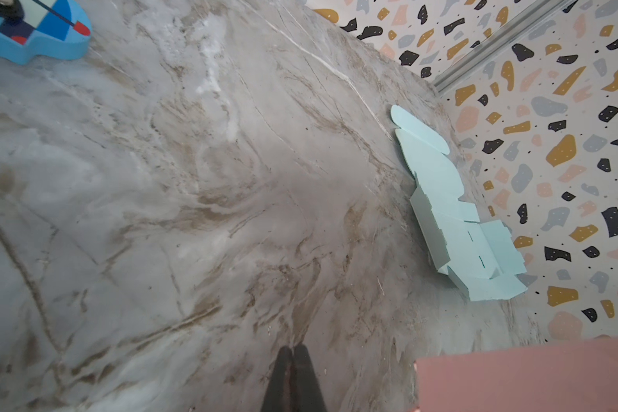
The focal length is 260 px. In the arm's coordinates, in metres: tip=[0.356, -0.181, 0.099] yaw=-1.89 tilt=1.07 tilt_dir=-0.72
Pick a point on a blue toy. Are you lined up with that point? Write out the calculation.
Blue toy: at (29, 20)
Where the gripper would land, going straight down: (202, 364)
Offset right in the picture ≈ -0.130 m
Offset up in the picture ≈ 0.163 m
Picture right, in the arm's axes = (cos(yaw), sin(yaw)) = (cos(-1.89), sin(-1.89)) = (-0.314, -0.949)
Picture up, in the arm's axes = (-sin(yaw), cos(yaw)) = (0.949, -0.314)
Move = offset right * picture right + offset up * picture up = -0.130 * (-0.314, -0.949) + 0.163 * (0.949, -0.314) = (0.196, 0.072) m
Goal = tip + move = (0.356, -0.181) + (0.196, 0.072) = (0.552, -0.109) m
Length of the move = sqrt(0.196^2 + 0.072^2) = 0.209 m
Lined up (within 0.02 m)? 0.209 >= 0.02, so no
